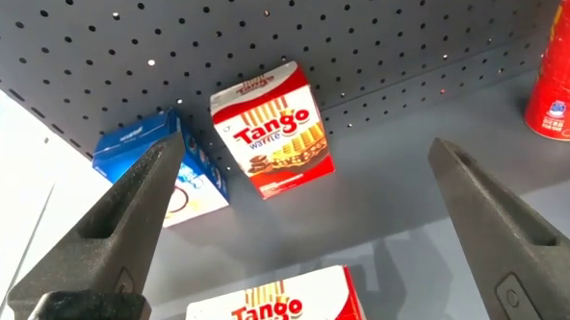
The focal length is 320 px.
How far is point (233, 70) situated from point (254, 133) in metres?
0.074

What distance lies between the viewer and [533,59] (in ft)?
1.306

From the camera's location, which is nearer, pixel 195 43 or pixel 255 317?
pixel 255 317

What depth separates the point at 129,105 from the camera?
34.6cm

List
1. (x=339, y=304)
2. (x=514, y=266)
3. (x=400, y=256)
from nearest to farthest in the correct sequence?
(x=514, y=266), (x=339, y=304), (x=400, y=256)

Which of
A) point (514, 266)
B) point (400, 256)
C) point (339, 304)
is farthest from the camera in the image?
point (400, 256)

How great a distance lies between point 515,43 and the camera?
0.377 m

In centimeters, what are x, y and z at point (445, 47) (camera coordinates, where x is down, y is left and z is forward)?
(-13.0, -18.5, 36.5)

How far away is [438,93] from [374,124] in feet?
0.292

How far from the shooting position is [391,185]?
36.2cm

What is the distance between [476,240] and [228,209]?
35.5 centimetres

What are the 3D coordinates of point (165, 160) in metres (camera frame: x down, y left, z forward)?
(0.000, 0.041, 0.108)

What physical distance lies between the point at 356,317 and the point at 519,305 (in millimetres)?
97

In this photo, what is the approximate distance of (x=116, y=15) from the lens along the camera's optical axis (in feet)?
0.938

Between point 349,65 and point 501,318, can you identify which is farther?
point 349,65

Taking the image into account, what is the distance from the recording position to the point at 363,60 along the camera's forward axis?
1.181ft

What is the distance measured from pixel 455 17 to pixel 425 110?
0.119 meters

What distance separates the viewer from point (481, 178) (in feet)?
0.309

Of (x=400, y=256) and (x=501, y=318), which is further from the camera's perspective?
(x=400, y=256)

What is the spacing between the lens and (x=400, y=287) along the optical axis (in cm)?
28.7

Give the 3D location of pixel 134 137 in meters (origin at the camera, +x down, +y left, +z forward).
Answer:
(-0.024, 0.163, 0.337)

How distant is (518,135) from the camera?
0.354 m

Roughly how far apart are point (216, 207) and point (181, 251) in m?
0.071
